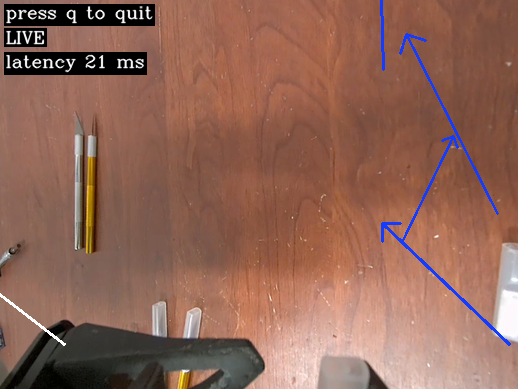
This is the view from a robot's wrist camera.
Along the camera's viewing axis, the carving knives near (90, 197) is 33.4 centimeters out.
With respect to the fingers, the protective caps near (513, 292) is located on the right.
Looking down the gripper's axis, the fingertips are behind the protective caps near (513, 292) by 4.9 centimeters.
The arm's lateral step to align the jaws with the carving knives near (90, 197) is 17.3 centimeters to the left.
